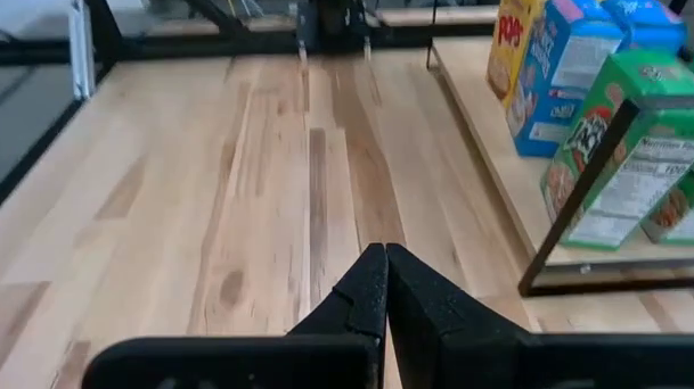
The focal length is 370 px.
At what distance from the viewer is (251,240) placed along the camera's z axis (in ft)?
1.130

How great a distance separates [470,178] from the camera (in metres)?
0.397

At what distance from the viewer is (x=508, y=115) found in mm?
387

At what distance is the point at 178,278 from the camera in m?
0.317

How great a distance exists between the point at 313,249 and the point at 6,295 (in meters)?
0.257

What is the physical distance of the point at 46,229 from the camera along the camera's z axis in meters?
0.358

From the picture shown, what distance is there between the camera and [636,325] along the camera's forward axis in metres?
0.276

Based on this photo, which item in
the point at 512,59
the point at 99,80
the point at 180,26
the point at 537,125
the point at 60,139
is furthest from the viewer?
the point at 180,26

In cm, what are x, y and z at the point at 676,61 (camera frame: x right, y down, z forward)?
(19.8, -8.0, 21.7)

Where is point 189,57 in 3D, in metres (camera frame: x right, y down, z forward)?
(-0.262, -0.229, 0.615)

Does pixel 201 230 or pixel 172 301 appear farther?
pixel 201 230

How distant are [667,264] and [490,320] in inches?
11.63

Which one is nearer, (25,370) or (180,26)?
(25,370)

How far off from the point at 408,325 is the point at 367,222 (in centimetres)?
28.1

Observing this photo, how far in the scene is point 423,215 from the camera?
1.184 feet

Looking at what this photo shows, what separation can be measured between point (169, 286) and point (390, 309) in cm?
28.0

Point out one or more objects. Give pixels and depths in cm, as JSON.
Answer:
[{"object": "divider", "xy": [580, 199], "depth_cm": 21.0}]

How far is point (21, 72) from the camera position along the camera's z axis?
58.8 centimetres
